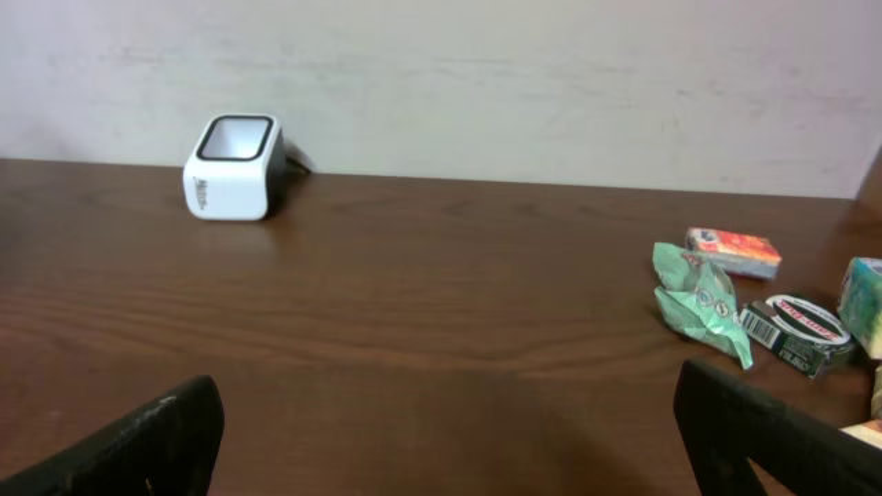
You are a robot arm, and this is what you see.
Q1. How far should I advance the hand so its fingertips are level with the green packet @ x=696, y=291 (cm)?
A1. 24.5 cm.

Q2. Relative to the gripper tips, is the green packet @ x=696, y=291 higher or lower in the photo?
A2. Higher.

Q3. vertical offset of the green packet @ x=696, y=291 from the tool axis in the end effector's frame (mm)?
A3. Down 113 mm.

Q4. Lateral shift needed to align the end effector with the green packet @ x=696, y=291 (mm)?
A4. Right 211 mm.

